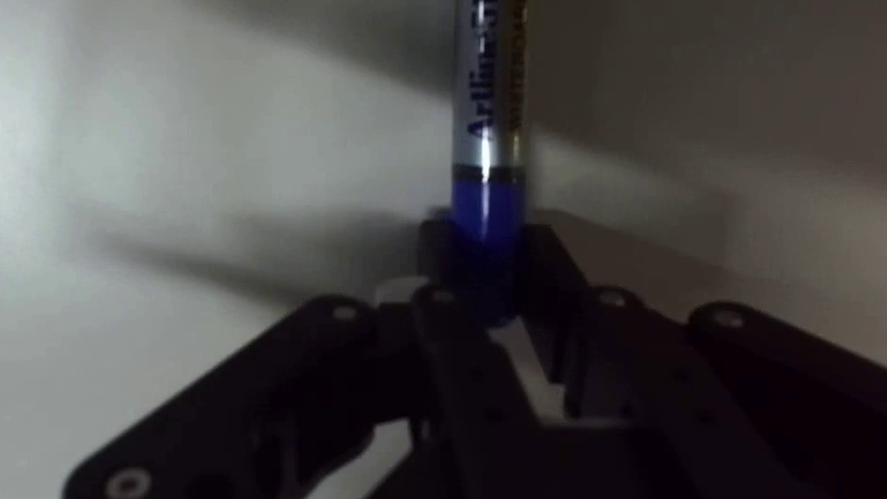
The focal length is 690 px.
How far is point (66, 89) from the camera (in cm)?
15.8
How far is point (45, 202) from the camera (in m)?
0.16
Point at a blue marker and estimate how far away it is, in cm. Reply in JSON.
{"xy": [481, 29], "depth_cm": 15.6}
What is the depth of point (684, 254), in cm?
19.9
